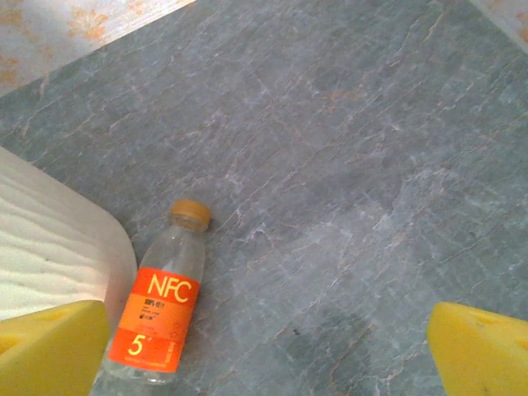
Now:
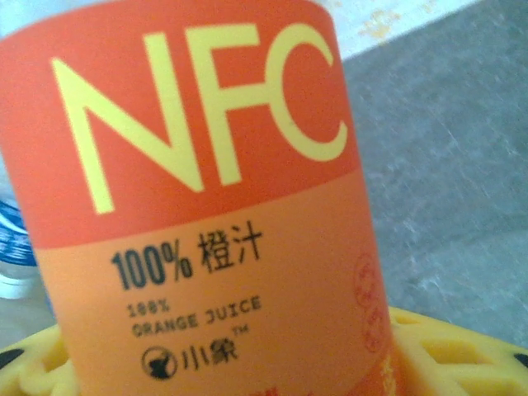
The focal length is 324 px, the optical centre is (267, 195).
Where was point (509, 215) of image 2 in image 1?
[319, 149]
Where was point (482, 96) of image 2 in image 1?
[284, 45]
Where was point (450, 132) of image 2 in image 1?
[260, 80]
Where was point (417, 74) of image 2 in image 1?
[225, 30]
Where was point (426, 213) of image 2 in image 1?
[246, 162]
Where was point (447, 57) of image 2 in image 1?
[251, 13]
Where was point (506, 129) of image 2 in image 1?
[307, 72]
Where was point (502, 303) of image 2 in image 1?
[323, 234]
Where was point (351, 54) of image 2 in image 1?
[159, 16]
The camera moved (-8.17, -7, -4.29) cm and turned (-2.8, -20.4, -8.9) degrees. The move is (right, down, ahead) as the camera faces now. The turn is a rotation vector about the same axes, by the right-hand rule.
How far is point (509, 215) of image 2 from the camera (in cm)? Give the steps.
Same point in image 1: (319, 149)
Lens distortion: small
Corrected for the turn = (319, 149) rotated by (2.8, 20.4, 8.9) degrees = (460, 145)
Parallax in y = 145 − 215 = -70 px
Pixels from centre = 145 − 195 = -50 px
Depth = (focal length × move down − pixels from centre × move ahead) ÷ parallax = (324 × (-7) − (-50) × (-4.29)) ÷ (-70) = (-2268 − 214.5) ÷ (-70) = -2482.5 ÷ (-70) = 35.5 cm
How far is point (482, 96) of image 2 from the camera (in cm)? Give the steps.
Same point in image 1: (284, 45)
Lens distortion: small
Corrected for the turn = (284, 45) rotated by (2.8, 20.4, 8.9) degrees = (438, 23)
Parallax in y = 23 − 96 = -73 px
Pixels from centre = 23 − 195 = -172 px
Depth = (focal length × move down − pixels from centre × move ahead) ÷ parallax = (324 × (-7) − (-172) × (-4.29)) ÷ (-73) = (-2268 − 737.88) ÷ (-73) = -3005.88 ÷ (-73) = 41.2 cm
